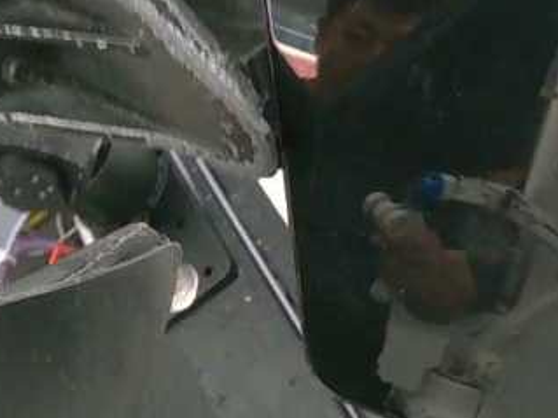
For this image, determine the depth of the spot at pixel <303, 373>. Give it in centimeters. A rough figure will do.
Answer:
43 cm
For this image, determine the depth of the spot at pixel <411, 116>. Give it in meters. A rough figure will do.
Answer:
0.14 m
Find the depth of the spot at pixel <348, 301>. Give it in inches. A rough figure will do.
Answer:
7 in
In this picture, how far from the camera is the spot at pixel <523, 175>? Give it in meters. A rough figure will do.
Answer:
0.13 m
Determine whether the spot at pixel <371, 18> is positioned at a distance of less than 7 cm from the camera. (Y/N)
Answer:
N
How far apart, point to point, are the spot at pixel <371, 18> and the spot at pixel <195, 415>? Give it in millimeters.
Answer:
348 mm
